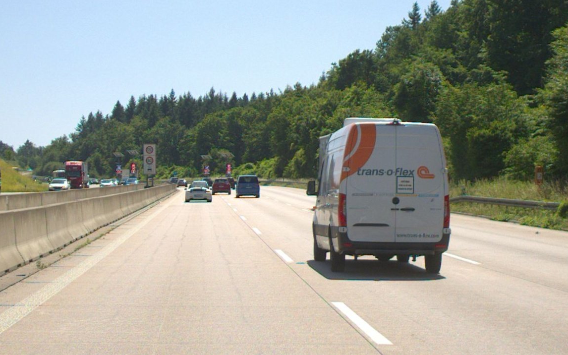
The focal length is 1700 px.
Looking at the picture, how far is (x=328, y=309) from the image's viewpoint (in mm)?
21680

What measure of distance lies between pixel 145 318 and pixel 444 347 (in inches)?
181

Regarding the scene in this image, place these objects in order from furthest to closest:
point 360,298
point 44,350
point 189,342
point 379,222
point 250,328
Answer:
point 379,222, point 360,298, point 250,328, point 189,342, point 44,350

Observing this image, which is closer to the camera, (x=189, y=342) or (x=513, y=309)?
(x=189, y=342)

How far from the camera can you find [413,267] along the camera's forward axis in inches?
1142

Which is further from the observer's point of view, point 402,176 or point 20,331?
point 402,176

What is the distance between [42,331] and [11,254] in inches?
395

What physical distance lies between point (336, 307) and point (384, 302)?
4.61 ft

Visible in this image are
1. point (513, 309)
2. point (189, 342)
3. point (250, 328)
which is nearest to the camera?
point (189, 342)

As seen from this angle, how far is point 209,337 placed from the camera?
57.9 feet

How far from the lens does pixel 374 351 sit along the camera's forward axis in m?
16.4

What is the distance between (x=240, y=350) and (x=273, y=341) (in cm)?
107

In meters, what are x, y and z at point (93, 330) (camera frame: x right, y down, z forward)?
(-2.06, 1.65, 18.33)

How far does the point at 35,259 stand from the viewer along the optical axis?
31.0m

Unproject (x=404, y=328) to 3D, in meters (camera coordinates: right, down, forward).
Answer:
(1.35, 1.69, 19.07)

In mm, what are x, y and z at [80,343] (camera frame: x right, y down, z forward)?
(-2035, 1646, 16887)

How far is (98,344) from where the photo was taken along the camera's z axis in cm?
1679

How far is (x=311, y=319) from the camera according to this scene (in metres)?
20.2

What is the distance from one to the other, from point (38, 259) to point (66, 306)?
32.5ft

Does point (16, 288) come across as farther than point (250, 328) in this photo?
Yes

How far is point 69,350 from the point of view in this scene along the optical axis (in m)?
16.2

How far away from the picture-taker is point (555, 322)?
66.3ft

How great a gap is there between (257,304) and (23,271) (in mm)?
7281
